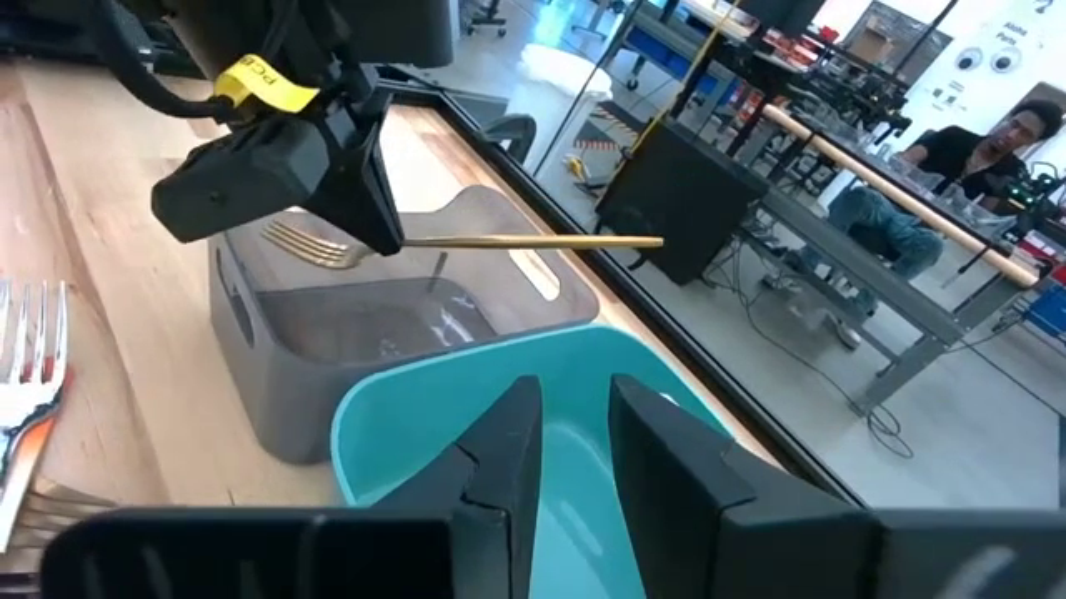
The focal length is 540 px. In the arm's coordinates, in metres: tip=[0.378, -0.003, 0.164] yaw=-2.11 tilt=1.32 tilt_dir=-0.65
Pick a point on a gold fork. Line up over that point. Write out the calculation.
Gold fork: pixel (330, 255)
Going straight down, the gripper lands: below the image
Offset right in the image ≈ -0.082 m
Offset up in the image ≈ 0.188 m
Image right, in the arm's axes = (cos(yaw), sin(yaw)) = (cos(-2.11), sin(-2.11)) = (-0.513, -0.858)
Image up, in the arm's axes = (-sin(yaw), cos(yaw)) = (0.858, -0.513)
Move = offset right × image right + offset up × image up = -0.082 × (-0.513, -0.858) + 0.188 × (0.858, -0.513) = (0.203, -0.026) m
Target = tip + move = (0.378, -0.003) + (0.203, -0.026) = (0.581, -0.029) m
Length of the move = √(0.203² + (-0.026)²) = 0.205 m
Lined up before the move (within 0.02 m)? 0.205 ≥ 0.02, so no
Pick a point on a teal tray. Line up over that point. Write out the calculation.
Teal tray: pixel (412, 406)
Going straight down, the gripper lands: below the image
Offset right in the image ≈ -0.018 m
Offset up in the image ≈ 0.096 m
Image right, in the arm's axes = (cos(yaw), sin(yaw)) = (cos(-2.11), sin(-2.11)) = (-0.513, -0.858)
Image up, in the arm's axes = (-sin(yaw), cos(yaw)) = (0.858, -0.513)
Move = offset right × image right + offset up × image up = -0.018 × (-0.513, -0.858) + 0.096 × (0.858, -0.513) = (0.092, -0.034) m
Target = tip + move = (0.378, -0.003) + (0.092, -0.034) = (0.470, -0.037) m
Length of the move = √(0.092² + (-0.034)²) = 0.098 m
Lined up before the move (within 0.02 m)? 0.098 ≥ 0.02, so no
